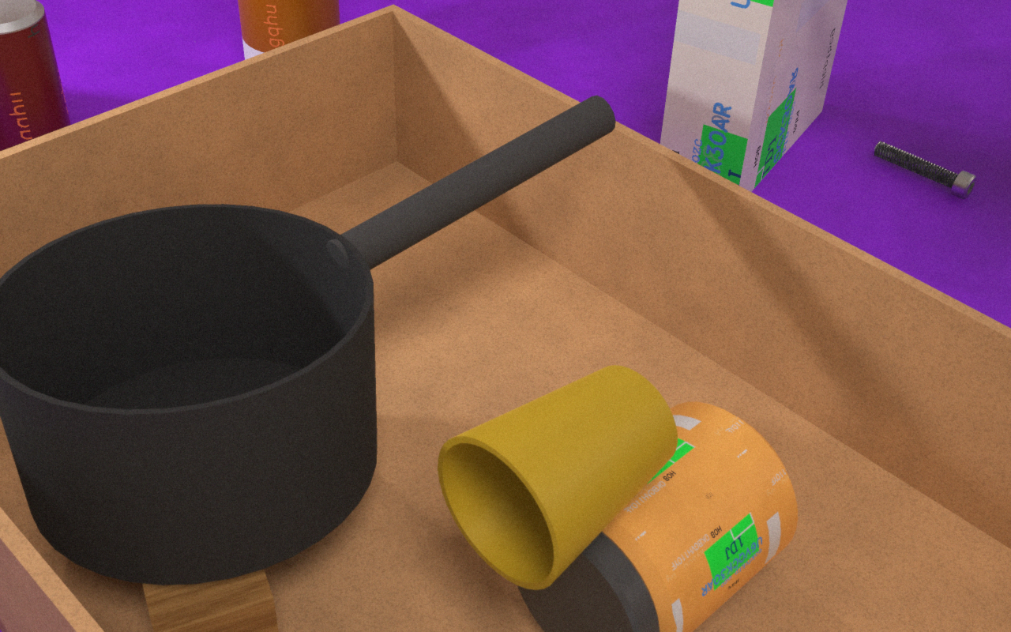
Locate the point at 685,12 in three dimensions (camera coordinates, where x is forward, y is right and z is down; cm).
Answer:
(77.3, 11.6, -19.6)

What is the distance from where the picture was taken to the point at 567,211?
0.751 m

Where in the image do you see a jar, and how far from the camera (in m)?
[679, 536], 0.509 m

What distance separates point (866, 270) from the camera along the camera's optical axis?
59.9 cm

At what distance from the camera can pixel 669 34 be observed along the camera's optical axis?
1.042 meters

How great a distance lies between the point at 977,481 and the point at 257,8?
594 mm

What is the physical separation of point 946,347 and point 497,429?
0.250 metres

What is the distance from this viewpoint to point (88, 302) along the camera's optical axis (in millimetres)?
594

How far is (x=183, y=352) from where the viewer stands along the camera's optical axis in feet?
2.098

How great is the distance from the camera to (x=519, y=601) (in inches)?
22.64

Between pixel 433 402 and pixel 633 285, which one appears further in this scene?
pixel 633 285

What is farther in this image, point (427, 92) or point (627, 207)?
point (427, 92)

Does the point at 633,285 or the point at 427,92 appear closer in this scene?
the point at 633,285

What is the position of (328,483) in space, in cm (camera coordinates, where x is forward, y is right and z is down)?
(52.7, -7.8, 7.3)

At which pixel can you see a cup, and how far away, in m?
(563, 467), 0.455 m

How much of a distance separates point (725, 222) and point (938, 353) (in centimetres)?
13.3

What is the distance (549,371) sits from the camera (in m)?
0.701

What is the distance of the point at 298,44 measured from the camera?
2.469 feet

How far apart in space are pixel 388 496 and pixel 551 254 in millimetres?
227
